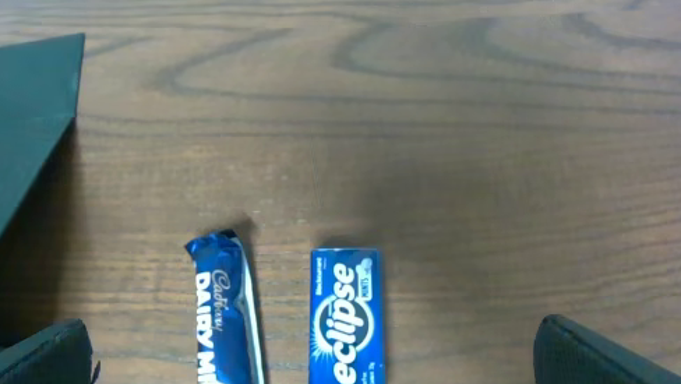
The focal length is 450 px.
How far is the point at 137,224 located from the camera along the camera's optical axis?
0.941 feet

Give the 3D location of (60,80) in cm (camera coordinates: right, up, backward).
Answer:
(-21.4, 8.6, -32.9)

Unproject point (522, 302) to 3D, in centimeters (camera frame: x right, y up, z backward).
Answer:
(10.3, -6.2, -26.5)

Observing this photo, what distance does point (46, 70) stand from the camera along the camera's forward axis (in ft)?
1.091

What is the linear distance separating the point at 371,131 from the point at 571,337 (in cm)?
23.2

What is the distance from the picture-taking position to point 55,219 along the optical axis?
11.38 inches

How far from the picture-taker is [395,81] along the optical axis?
0.321 meters

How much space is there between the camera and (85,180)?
299mm

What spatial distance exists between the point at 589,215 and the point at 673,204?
1.95 inches

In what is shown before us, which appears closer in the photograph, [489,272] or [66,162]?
[489,272]

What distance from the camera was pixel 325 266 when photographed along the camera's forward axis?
25.1cm

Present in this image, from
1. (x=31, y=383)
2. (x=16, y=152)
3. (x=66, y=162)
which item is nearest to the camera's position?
(x=31, y=383)

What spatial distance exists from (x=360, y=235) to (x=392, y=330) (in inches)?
2.30

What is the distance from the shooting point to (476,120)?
0.308 metres

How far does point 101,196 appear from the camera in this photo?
294 millimetres

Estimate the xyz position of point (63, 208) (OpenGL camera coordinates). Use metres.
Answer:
(-0.188, -0.011, -0.292)

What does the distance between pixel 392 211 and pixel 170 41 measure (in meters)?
0.216

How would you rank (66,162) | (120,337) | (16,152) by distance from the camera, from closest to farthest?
(120,337) → (16,152) → (66,162)

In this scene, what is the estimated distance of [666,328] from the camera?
259 millimetres

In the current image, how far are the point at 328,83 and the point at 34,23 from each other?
25.5cm

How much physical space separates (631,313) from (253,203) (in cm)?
22.7

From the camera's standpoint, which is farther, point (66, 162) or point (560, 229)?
point (66, 162)
